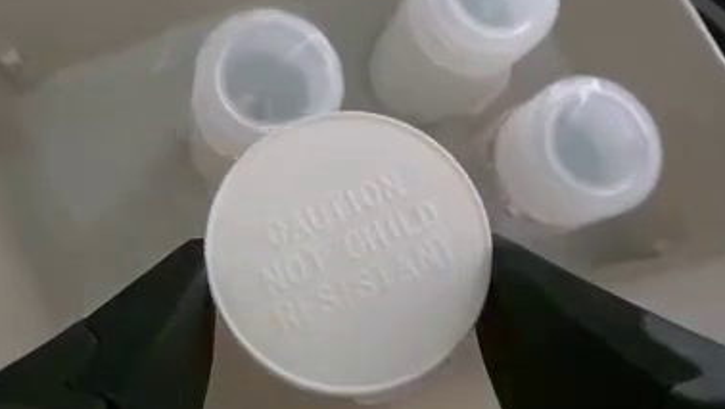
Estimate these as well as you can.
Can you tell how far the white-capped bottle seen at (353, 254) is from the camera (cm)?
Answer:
10cm
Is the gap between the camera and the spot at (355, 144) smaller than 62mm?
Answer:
no
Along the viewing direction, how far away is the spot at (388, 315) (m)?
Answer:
0.09m
